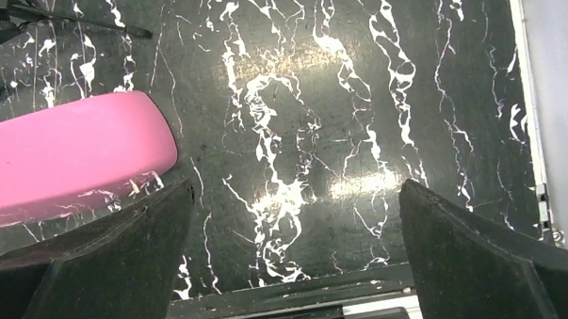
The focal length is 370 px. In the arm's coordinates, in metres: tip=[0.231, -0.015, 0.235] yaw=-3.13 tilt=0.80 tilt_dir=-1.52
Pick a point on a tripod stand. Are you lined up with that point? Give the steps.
Tripod stand: at (28, 12)
Where the gripper would land if it went straight down: (306, 143)
Offset right in the picture ≈ -0.251 m
Offset up in the picture ≈ 0.122 m
Picture right, in the arm's axes = (cos(yaw), sin(yaw)) = (cos(-3.13), sin(-3.13)) = (-1.000, -0.012)
Picture up, in the arm's axes = (-sin(yaw), cos(yaw)) = (0.012, -1.000)
Move = offset right × picture right + offset up × picture up = -0.251 × (-1.000, -0.012) + 0.122 × (0.012, -1.000) = (0.252, -0.119) m
New position = tip + move = (0.231, -0.015) + (0.252, -0.119) = (0.483, -0.134) m
Distance to move = √(0.252² + (-0.119)²) = 0.279 m
Lined up (within 0.02 m)? 0.279 ≥ 0.02, so no
